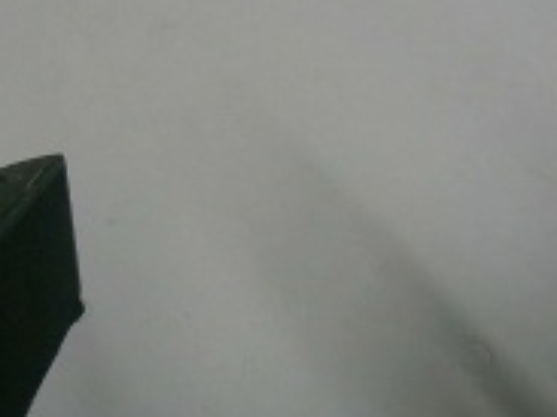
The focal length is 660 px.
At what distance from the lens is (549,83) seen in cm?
16.1

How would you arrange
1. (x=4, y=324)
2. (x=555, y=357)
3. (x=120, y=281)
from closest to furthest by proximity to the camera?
(x=4, y=324) < (x=555, y=357) < (x=120, y=281)

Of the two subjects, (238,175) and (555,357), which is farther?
(238,175)

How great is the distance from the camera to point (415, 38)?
17.3 centimetres

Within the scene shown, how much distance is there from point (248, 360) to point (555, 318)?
6.6 centimetres

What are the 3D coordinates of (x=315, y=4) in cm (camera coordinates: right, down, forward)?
(1.0, -5.7, 18.4)

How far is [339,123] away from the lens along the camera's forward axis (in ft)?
0.55

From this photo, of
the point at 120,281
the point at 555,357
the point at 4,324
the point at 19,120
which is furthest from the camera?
the point at 19,120

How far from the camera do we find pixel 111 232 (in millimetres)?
168

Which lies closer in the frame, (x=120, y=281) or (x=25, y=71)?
(x=120, y=281)

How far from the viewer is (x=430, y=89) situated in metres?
0.17

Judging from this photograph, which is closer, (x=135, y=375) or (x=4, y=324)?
(x=4, y=324)

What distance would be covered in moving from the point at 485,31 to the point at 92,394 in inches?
5.18

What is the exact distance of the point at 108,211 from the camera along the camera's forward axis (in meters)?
0.17

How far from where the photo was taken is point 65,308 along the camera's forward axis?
0.10 m

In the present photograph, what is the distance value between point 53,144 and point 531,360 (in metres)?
0.13

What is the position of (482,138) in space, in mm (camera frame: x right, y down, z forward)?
(49, -17, 158)

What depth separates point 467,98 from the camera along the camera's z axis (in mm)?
163

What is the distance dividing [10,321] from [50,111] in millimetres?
117

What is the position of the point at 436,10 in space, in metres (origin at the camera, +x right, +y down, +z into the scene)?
(0.042, -0.053, 0.175)

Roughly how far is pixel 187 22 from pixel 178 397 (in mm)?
105

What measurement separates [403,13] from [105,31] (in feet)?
0.28

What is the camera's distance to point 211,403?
14.6 centimetres
